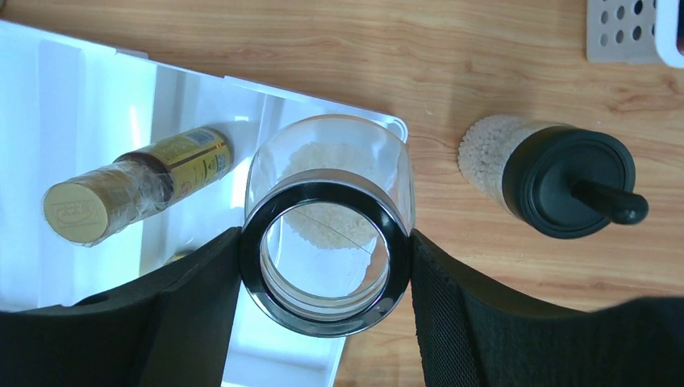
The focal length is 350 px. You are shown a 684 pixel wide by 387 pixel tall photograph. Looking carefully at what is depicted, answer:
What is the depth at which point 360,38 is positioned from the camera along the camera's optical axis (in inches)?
10.59

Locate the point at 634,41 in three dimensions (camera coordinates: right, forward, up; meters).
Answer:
(0.186, 0.217, 0.095)

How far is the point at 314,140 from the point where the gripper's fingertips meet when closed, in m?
0.044

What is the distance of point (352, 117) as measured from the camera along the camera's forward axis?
0.173 m

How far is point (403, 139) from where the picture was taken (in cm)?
24.9

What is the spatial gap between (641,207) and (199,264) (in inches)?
7.08

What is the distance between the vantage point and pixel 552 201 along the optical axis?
18.9 cm

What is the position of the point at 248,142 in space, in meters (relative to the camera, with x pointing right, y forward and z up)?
(-0.075, 0.289, 0.041)

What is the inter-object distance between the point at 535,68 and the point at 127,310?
1.016 feet

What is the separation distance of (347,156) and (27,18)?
0.298m

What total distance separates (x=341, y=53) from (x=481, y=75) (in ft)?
0.371

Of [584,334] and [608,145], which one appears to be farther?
[608,145]

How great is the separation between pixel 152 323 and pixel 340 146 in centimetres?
10.2

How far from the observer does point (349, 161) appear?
14.7 centimetres

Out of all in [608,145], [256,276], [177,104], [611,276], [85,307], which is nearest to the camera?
[85,307]

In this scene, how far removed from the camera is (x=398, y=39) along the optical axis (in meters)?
0.269

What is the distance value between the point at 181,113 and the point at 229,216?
95mm

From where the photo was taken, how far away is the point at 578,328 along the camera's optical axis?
0.141 feet

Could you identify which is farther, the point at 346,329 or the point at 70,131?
the point at 70,131

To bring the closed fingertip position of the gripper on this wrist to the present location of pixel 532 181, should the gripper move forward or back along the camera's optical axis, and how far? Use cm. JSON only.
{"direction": "forward", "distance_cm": 3.9}

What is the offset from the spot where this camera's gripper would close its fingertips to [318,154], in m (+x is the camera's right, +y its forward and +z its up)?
(-0.003, 0.000, 0.035)

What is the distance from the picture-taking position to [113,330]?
64 millimetres

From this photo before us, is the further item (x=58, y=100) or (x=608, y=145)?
(x=58, y=100)

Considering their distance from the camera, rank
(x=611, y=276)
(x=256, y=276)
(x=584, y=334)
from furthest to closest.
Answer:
(x=611, y=276)
(x=256, y=276)
(x=584, y=334)

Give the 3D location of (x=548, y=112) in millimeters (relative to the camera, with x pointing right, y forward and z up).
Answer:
(172, 282, 65)

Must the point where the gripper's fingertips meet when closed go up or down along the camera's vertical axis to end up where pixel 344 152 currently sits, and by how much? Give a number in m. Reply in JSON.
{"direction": "up", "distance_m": 0.036}

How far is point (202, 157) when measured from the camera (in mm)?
232
